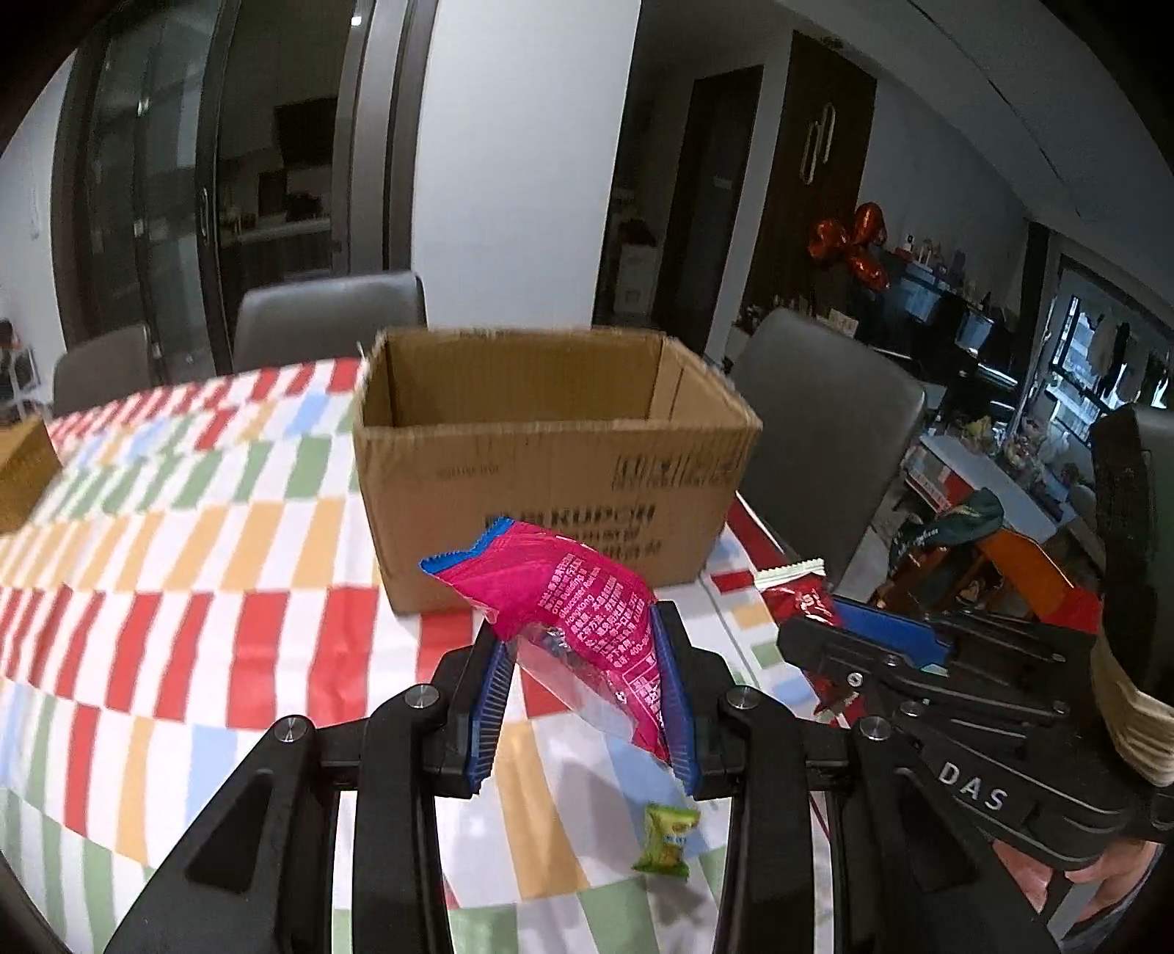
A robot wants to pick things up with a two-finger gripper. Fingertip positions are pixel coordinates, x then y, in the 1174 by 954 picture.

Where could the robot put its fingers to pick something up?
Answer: [[631, 837], [701, 847]]

